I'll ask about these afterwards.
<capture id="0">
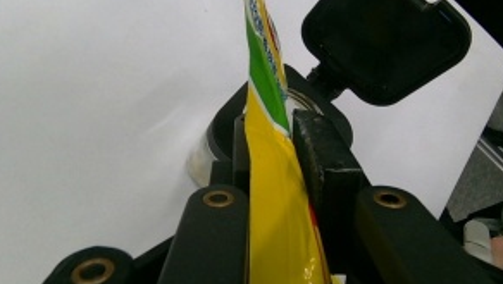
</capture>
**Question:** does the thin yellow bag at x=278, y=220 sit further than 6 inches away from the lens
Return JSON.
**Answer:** {"answer": false}

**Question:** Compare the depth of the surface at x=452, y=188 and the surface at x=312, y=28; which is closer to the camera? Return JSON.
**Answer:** {"answer": "surface at x=312, y=28"}

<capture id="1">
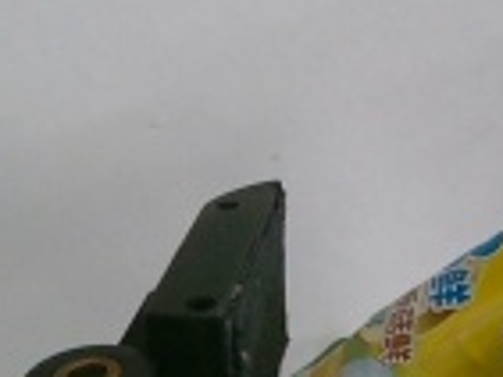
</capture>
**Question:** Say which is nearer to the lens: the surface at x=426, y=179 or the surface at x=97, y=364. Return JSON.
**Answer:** {"answer": "surface at x=97, y=364"}

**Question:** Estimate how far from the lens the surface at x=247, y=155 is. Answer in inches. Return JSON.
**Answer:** {"answer_in": 11.0}

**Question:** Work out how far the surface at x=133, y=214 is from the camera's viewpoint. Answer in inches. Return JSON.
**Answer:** {"answer_in": 9.8}

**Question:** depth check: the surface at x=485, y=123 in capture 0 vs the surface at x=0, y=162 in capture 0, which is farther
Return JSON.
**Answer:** {"answer": "surface at x=485, y=123 in capture 0"}

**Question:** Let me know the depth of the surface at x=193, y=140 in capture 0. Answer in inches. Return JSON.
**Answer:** {"answer_in": 11.1}

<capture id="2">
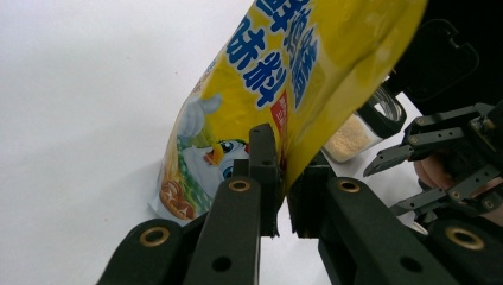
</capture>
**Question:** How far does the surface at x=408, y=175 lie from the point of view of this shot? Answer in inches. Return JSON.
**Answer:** {"answer_in": 16.1}

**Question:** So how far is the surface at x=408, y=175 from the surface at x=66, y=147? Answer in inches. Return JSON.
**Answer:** {"answer_in": 17.6}

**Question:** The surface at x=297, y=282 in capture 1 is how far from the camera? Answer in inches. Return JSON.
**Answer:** {"answer_in": 10.2}

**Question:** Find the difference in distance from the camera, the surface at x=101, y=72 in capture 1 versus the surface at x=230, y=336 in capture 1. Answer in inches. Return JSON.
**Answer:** {"answer_in": 7.6}

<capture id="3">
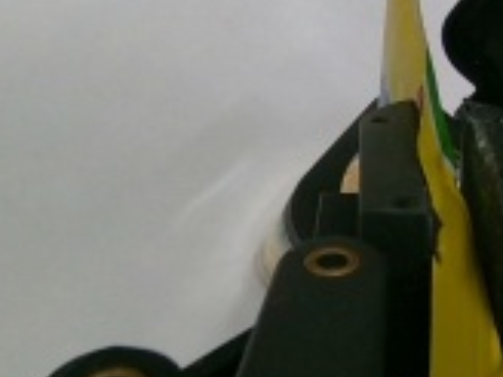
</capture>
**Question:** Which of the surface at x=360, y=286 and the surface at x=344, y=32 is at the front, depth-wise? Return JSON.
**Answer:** {"answer": "surface at x=360, y=286"}

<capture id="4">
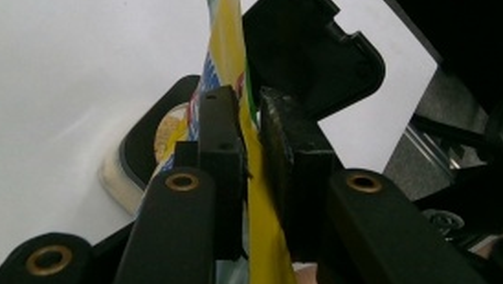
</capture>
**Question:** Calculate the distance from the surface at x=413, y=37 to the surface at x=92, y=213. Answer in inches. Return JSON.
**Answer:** {"answer_in": 16.0}

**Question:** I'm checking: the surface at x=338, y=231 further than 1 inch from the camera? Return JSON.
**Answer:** {"answer": true}

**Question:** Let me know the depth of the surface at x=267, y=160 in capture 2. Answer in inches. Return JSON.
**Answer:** {"answer_in": 3.3}

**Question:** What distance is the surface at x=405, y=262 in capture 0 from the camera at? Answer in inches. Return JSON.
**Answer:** {"answer_in": 2.3}

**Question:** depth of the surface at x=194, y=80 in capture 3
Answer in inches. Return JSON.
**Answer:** {"answer_in": 12.3}

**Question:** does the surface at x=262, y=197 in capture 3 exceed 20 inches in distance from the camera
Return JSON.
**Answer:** {"answer": false}

